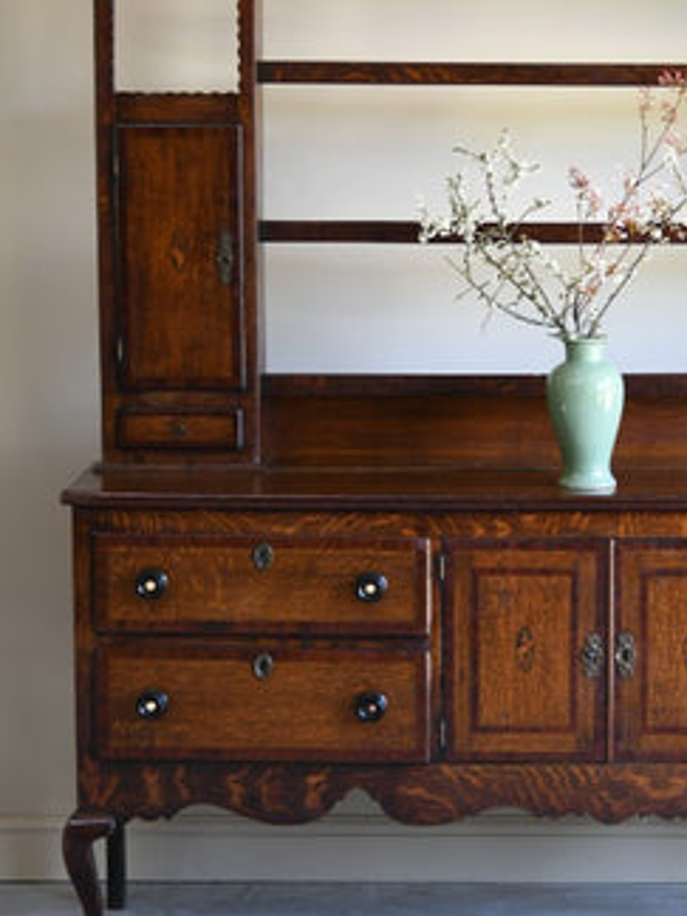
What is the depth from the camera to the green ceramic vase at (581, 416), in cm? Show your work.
Edge pixels: (586, 338), (586, 495)
Physical size parallel to the image plane ~ 30.5 cm
Apparent size = 495 - 338 = 157 px
Focal length ~ 2060 px
Distance from the camera = focal length * physical size / apparent size = 2060 * 30.5 / 157 = 400.2 cm
